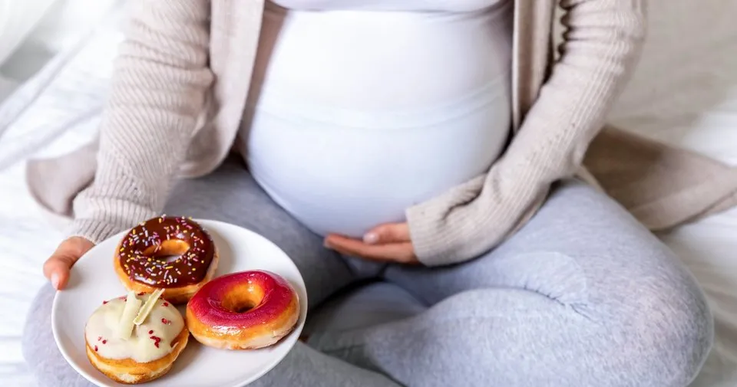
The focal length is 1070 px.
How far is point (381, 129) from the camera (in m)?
1.063
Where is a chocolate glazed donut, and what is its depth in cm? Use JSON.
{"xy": [166, 257], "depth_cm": 93.4}
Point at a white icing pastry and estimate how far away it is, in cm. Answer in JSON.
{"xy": [141, 335], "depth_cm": 82.9}
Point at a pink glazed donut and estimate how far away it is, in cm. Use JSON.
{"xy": [243, 310], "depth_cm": 88.6}
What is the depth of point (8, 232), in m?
1.221
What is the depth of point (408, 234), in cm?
113.0
